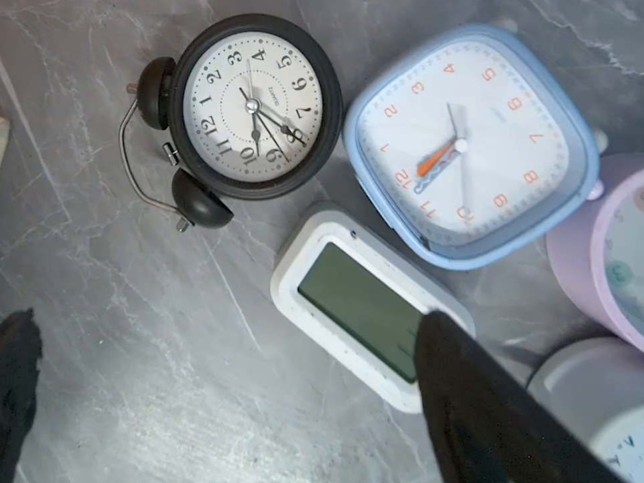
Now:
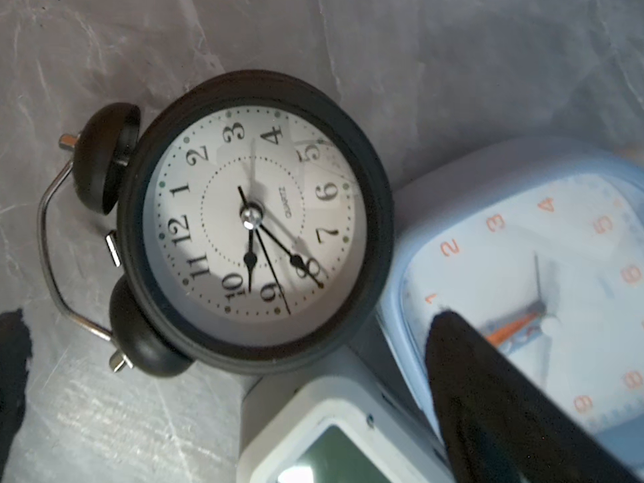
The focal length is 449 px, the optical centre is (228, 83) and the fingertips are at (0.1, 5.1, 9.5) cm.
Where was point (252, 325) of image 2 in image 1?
[263, 175]
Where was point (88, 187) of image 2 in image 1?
[148, 109]
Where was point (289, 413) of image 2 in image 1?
[298, 240]
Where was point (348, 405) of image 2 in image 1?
[336, 225]
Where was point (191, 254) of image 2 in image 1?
[218, 140]
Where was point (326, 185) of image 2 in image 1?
[298, 80]
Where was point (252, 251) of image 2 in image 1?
[256, 129]
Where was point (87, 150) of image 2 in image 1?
[144, 88]
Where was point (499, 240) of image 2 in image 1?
[422, 99]
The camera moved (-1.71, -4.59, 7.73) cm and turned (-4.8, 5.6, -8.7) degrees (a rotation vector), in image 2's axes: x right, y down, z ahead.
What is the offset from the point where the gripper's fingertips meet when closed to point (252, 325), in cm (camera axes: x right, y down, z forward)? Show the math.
In image 1: (263, 175)
Lens distortion: small
With the camera's turn undone = (263, 175) rotated by (4.8, -5.6, 8.7) degrees = (208, 137)
Disparity in y = 137 - 325 = -188 px
Pixels from centre = 137 - 83 = 54 px
Depth = (focal length · move down - pixels from centre · move ahead) / disparity = (449 · (-4.59) - 54 · 7.73) / (-188) = (-2060.91 - 417.42) / (-188) = -2478.33 / (-188) = 13.2 cm
Right of the camera ≈ 0.7 cm
Down from the camera ≈ 6.7 cm
From the fingertips = (right, down, depth) - fingertips = (0.7, 6.7, 13.2) - (0.1, 5.1, 9.5) = (0.6, 1.6, 3.7) cm
Between the fingers? no
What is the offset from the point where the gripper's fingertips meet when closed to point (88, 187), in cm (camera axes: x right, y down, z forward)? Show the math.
In image 1: (148, 109)
Lens distortion: small
With the camera's turn undone = (148, 109) rotated by (4.8, -5.6, 8.7) degrees = (102, 56)
Disparity in y = 56 - 187 = -131 px
Pixels from centre = 56 - 83 = -27 px
Depth = (focal length · move down - pixels from centre · move ahead) / disparity = (449 · (-4.59) - (-27) · 7.73) / (-131) = (-2060.91 - (-208.71)) / (-131) = -1852.2 / (-131) = 14.1 cm
Right of the camera ≈ -4.4 cm
Down from the camera ≈ 3.1 cm
From the fingertips = (right, down, depth) - fingertips = (-4.4, 3.1, 14.1) - (0.1, 5.1, 9.5) = (-4.5, -2.0, 4.6) cm
Between the fingers? no
